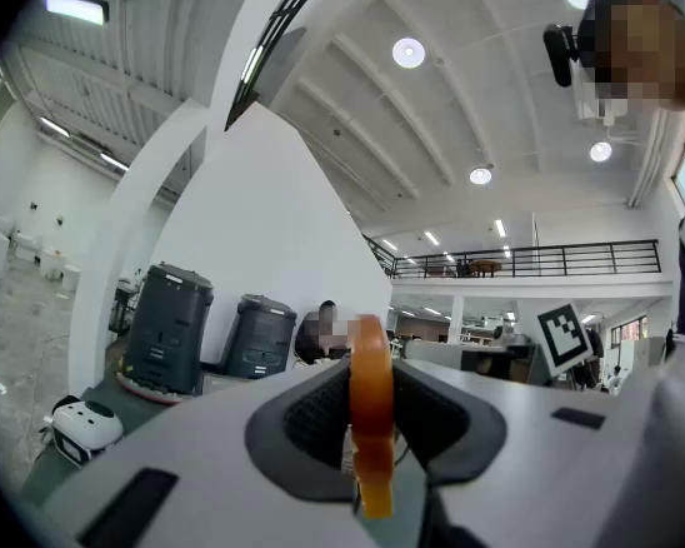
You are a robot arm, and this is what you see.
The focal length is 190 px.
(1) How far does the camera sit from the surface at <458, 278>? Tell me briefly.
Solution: From where the picture was taken, the surface at <458, 278> is about 488 cm away.
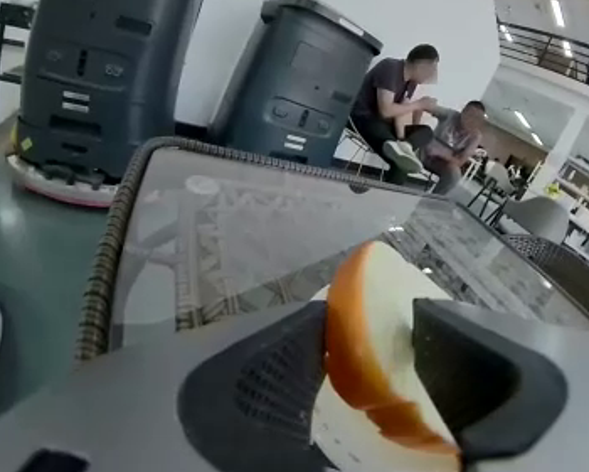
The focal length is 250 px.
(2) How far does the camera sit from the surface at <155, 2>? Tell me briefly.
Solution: From where the picture was taken, the surface at <155, 2> is about 60 cm away.
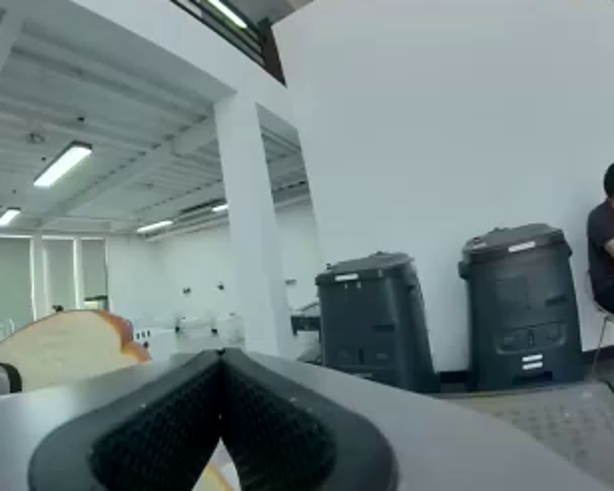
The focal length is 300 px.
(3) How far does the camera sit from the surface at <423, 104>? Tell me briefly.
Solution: From where the picture was taken, the surface at <423, 104> is about 237 cm away.
